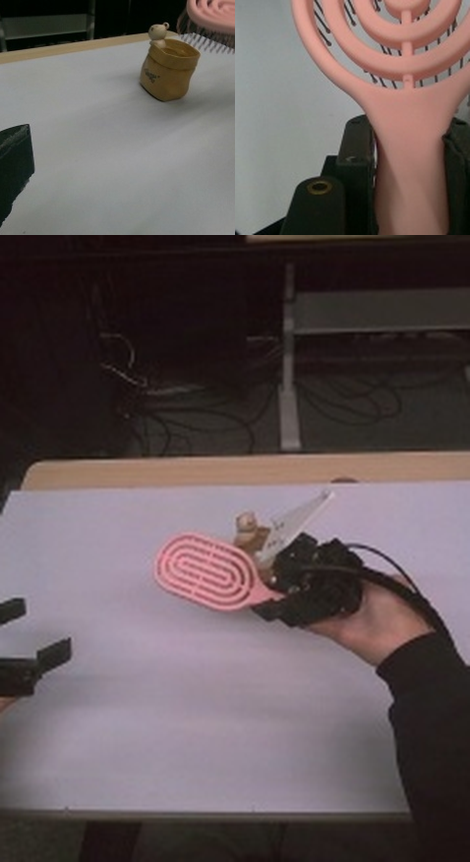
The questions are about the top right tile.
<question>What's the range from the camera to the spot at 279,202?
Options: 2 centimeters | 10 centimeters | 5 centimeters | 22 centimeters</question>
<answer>22 centimeters</answer>
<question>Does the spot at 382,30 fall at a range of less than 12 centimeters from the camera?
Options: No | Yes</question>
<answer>Yes</answer>
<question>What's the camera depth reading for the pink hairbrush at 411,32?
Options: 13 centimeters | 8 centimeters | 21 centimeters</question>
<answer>8 centimeters</answer>
